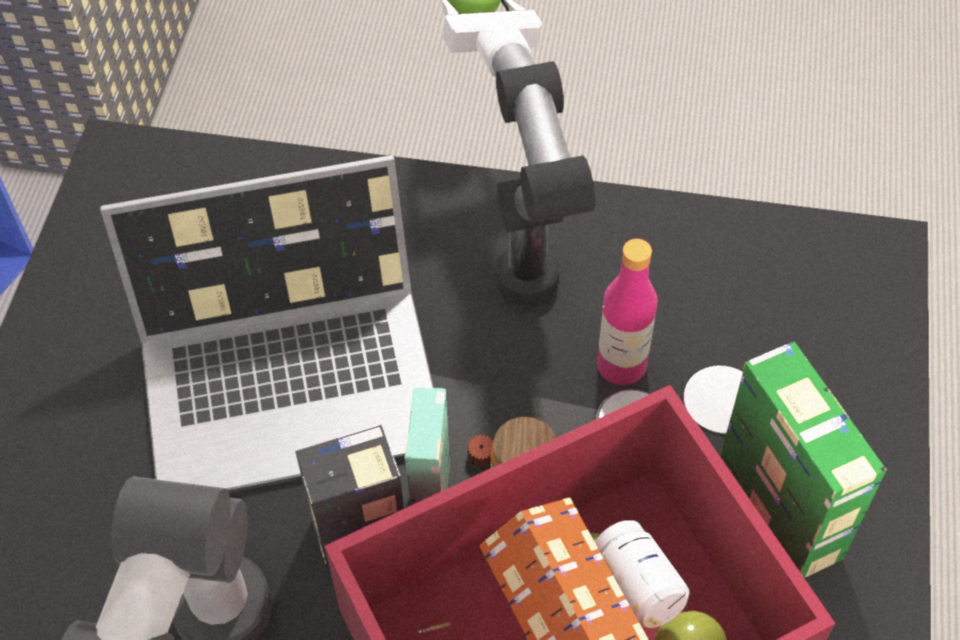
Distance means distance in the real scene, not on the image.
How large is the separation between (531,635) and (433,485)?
205 mm

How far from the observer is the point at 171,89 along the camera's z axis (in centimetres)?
306.9

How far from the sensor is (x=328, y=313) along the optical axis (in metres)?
1.755

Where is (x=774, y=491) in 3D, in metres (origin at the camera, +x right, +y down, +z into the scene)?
(0.316, 0.184, 1.530)

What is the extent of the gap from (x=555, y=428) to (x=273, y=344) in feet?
1.173

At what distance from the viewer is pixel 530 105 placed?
1552 millimetres

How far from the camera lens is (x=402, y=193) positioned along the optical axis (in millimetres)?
1874

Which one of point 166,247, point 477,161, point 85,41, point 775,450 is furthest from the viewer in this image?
point 477,161

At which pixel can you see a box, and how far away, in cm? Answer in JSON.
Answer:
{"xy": [349, 483], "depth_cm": 145.3}

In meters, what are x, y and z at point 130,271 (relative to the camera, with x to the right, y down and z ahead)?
(-0.407, -0.057, 1.660)

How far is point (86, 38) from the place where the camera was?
2.612 metres

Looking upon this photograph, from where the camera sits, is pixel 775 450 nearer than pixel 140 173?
Yes

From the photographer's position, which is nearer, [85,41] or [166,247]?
[166,247]

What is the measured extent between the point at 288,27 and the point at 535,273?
162.2cm

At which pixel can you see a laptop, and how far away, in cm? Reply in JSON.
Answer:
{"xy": [270, 319], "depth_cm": 175.1}

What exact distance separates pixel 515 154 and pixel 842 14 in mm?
835

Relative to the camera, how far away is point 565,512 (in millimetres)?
1420

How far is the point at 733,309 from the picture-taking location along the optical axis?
5.796ft

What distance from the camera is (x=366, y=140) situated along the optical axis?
298.3 cm
